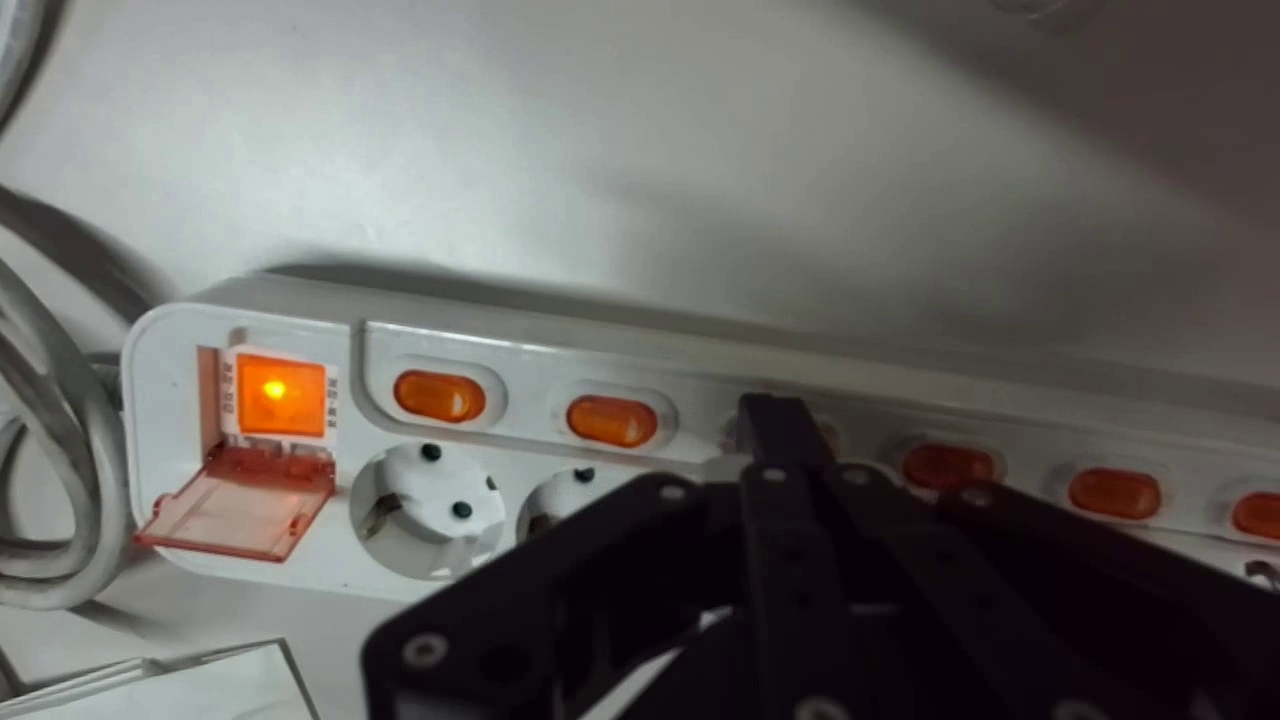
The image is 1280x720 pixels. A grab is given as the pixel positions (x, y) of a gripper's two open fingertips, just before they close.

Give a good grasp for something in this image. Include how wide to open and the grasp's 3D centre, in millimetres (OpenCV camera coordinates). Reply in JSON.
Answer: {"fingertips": [[223, 583], [294, 419]], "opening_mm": 48, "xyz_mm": [-93, 34, 178]}

